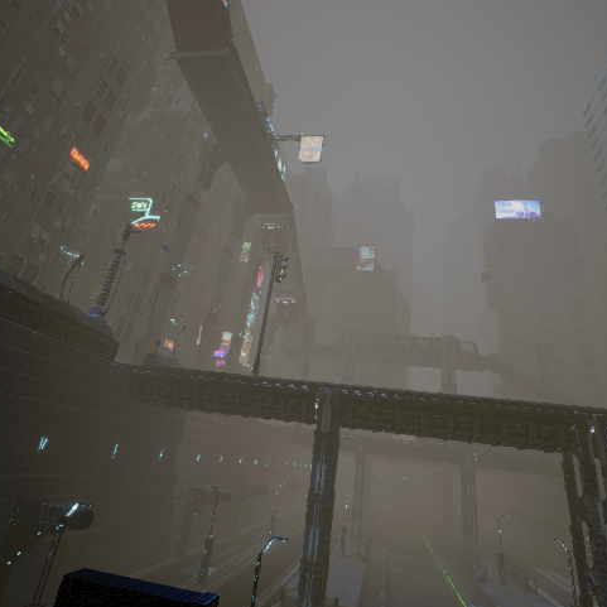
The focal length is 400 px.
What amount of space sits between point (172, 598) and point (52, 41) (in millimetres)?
37723

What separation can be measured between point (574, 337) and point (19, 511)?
3503 inches

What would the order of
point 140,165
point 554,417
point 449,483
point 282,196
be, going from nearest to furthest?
point 554,417, point 140,165, point 282,196, point 449,483

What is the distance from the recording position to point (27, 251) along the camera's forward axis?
29.3 meters

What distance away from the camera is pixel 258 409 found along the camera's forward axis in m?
24.1

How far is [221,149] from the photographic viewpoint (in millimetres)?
42691

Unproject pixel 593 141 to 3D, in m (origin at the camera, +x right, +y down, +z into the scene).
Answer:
(56.89, -31.87, 75.72)

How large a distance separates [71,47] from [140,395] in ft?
92.0

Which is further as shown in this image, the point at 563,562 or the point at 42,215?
the point at 563,562

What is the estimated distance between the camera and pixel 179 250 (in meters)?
39.3

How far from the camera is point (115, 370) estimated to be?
24.8 m

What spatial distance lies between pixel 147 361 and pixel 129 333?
11494 millimetres

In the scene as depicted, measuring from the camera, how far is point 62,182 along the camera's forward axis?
103ft

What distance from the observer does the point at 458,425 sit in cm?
2216

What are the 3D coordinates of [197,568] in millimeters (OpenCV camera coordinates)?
(-7789, 19322, 31577)

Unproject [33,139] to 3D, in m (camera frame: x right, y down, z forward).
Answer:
(-20.74, -12.71, 30.52)

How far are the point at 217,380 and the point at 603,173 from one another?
82.0 m

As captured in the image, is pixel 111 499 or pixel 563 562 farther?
pixel 563 562

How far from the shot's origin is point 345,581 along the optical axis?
3346 centimetres

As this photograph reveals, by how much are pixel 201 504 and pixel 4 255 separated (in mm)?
24219

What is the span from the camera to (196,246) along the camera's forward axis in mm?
56839

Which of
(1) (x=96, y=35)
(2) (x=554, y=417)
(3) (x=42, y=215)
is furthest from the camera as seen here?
(1) (x=96, y=35)

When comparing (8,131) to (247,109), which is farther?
(247,109)
